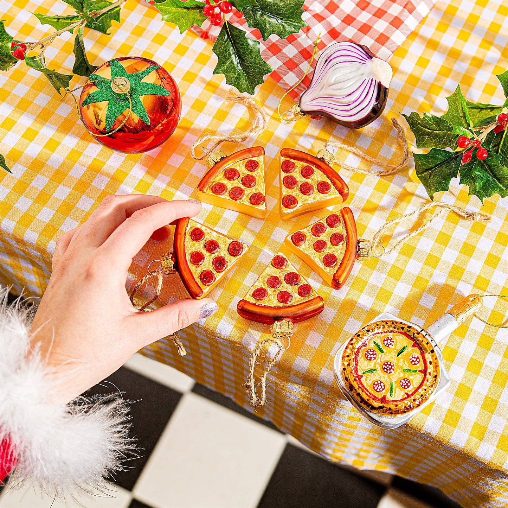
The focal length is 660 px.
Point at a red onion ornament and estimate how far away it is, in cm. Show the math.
Position in the image: (345, 86)
Edge pixels: (282, 120), (388, 64)
Apparent size = √((388 - 282)² + (120 - 64)²) = 120 px
Actual size ≈ 8.5 cm
Depth = focal length · actual size / apparent size = 660 · 8.5 / 120 = 46.8 cm
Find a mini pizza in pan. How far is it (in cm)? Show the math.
Position in the image: (390, 368)
Edge pixels: (344, 350), (436, 386)
Apparent size = √((436 - 344)² + (386 - 350)²) = 99 px
Actual size ≈ 6.3 cm
Depth = focal length · actual size / apparent size = 660 · 6.3 / 99 = 42.0 cm
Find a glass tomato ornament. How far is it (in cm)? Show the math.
Position in the image: (130, 104)
Edge pixels: (79, 100), (181, 108)
Apparent size = √((181 - 79)² + (108 - 100)²) = 102 px
Actual size ≈ 6.8 cm
Depth = focal length · actual size / apparent size = 660 · 6.8 / 102 = 44.0 cm
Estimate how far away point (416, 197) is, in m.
0.488
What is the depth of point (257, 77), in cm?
45.8
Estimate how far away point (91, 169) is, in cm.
49.3
